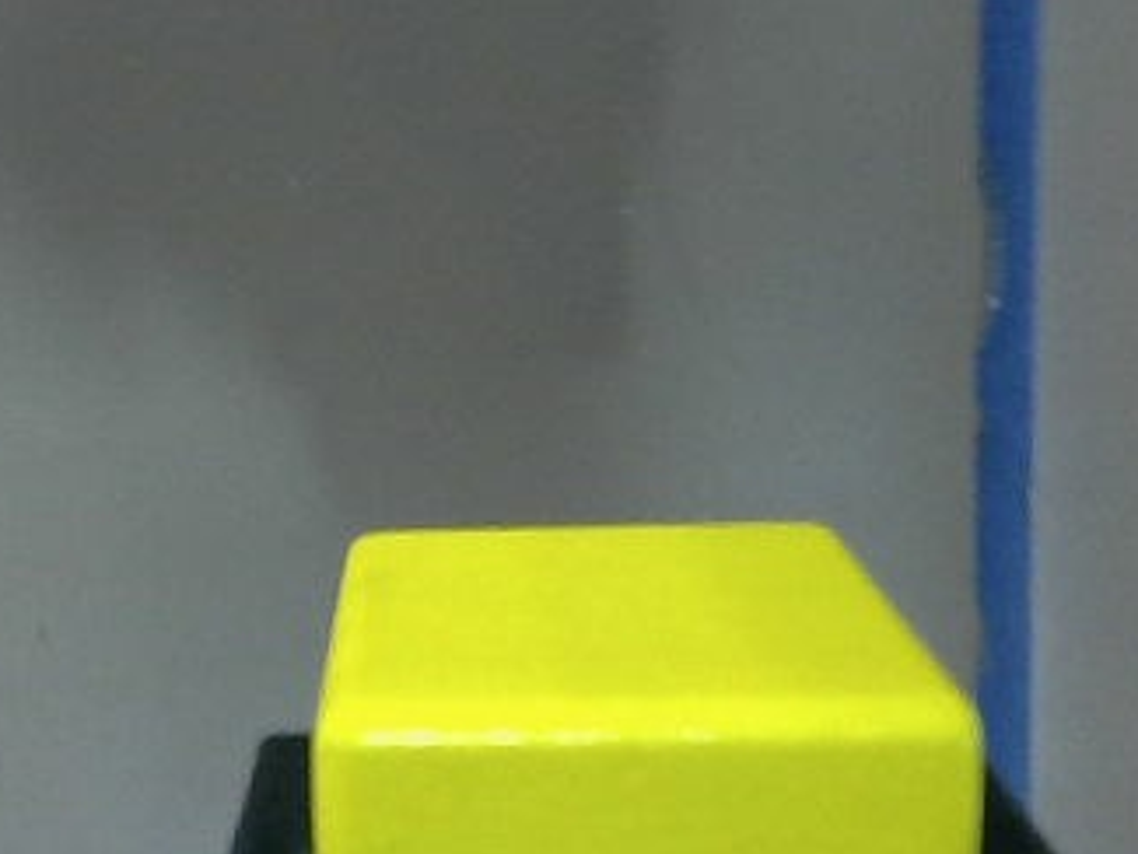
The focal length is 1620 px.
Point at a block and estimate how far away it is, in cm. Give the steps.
Location: (649, 771)
Opposite edges: (313, 831), (978, 831)
Size in pixels = 978 − 313 = 665 px
True size ≈ 4.9 cm
Depth = focal length × true size ÷ size in pixels = 1620 × 4.9 ÷ 665 = 11.9 cm
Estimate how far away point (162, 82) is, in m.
0.253
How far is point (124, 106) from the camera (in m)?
0.253
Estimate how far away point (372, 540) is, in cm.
15.7
